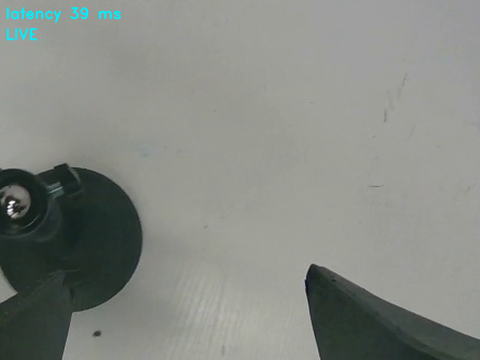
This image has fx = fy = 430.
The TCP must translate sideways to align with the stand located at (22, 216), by 0.065 m to the left.
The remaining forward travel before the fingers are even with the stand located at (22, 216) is 0.028 m.
